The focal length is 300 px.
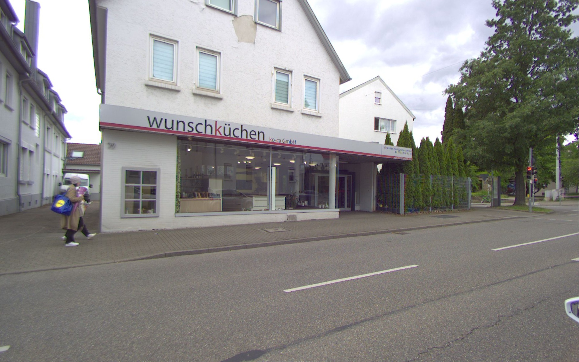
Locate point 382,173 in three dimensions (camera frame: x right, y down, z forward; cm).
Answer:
(527, -51, 1729)

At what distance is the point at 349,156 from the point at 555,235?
9004 millimetres

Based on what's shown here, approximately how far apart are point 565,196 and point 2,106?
54416mm

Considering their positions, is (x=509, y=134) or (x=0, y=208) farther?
(x=509, y=134)

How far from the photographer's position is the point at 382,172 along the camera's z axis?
1734 cm

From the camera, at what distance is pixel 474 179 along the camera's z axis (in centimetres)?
4532

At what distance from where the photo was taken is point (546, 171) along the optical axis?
47.6 metres

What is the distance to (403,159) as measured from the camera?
16.4 metres

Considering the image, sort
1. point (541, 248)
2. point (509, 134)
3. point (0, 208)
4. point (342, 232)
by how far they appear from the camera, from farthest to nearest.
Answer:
1. point (509, 134)
2. point (0, 208)
3. point (342, 232)
4. point (541, 248)

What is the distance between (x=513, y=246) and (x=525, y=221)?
707cm

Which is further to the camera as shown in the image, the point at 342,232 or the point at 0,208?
the point at 0,208

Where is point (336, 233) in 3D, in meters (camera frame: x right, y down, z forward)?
(1.44, 1.58, 9.59)

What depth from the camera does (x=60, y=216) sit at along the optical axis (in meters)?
7.10

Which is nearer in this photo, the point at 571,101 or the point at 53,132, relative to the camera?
the point at 571,101

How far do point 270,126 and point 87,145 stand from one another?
32904 millimetres

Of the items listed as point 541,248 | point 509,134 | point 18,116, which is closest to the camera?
point 541,248

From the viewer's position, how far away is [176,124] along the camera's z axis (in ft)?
30.4

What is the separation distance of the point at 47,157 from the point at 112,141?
19.4 m

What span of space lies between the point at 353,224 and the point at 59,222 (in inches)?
348

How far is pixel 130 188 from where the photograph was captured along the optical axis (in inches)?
377

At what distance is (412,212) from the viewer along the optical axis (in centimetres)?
1549

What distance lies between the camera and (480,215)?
14999mm

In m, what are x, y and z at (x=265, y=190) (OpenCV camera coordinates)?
(-1.06, 0.30, 12.12)
